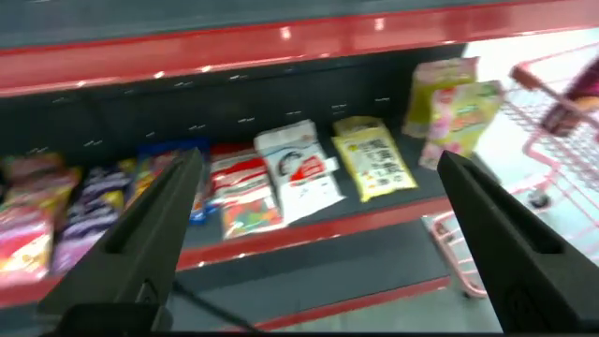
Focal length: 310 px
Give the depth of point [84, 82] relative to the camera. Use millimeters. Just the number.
295
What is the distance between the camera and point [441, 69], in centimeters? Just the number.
68.9
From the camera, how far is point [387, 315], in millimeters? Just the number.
986
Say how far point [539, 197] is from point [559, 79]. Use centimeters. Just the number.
69.6
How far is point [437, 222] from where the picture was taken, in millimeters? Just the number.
1059
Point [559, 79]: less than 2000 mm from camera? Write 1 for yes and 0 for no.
1
